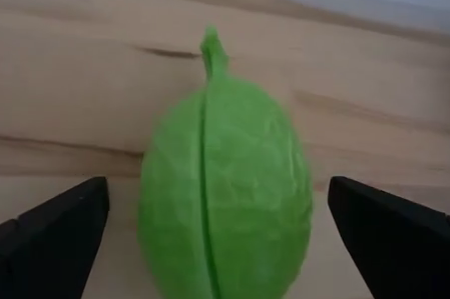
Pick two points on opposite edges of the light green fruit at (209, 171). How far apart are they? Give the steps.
Real size ≈ 4.5 cm
Edges: (141, 171), (308, 171)
Size in the image = 308 - 141 = 167 px
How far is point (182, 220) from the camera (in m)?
0.079
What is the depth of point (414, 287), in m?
0.072
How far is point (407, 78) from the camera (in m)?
0.144
